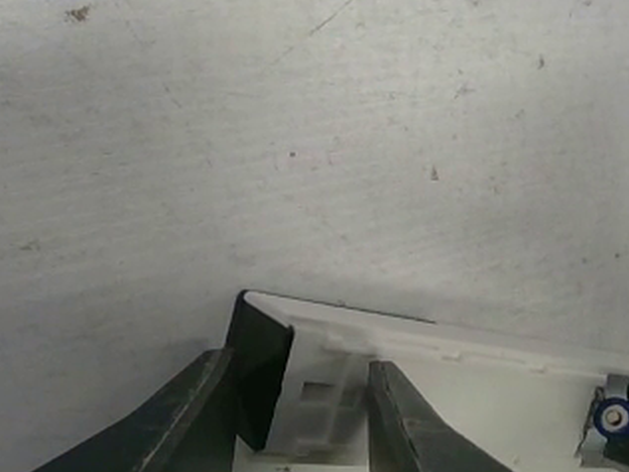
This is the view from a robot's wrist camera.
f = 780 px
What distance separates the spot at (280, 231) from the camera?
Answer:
6.3 inches
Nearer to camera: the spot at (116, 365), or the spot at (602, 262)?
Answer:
The spot at (116, 365)
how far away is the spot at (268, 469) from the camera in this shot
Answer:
6.7 inches
